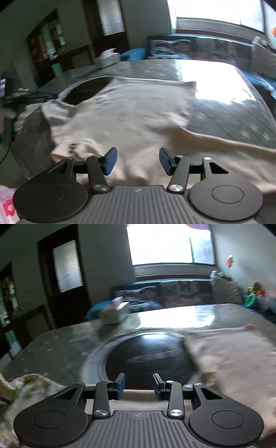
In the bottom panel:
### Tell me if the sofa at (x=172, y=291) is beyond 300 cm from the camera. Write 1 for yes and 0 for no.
0

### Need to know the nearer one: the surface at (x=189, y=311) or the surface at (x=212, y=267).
surface at (x=189, y=311)

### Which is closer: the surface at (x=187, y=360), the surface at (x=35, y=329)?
surface at (x=187, y=360)

